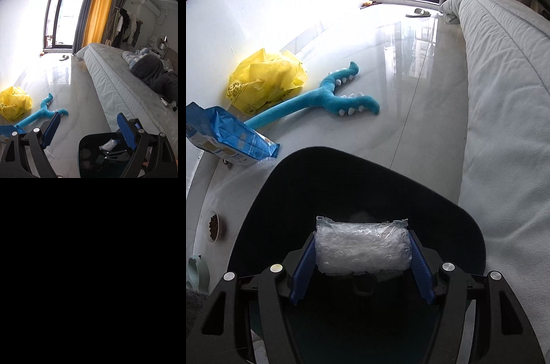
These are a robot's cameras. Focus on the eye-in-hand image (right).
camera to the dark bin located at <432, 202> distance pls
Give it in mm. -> 130 mm.
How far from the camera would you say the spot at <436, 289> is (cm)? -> 6.1 cm.
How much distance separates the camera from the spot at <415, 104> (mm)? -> 505 mm.
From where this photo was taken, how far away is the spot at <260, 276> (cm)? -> 6.0 cm.
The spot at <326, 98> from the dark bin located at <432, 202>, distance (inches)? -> 19.6 in.
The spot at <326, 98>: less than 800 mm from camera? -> Yes.
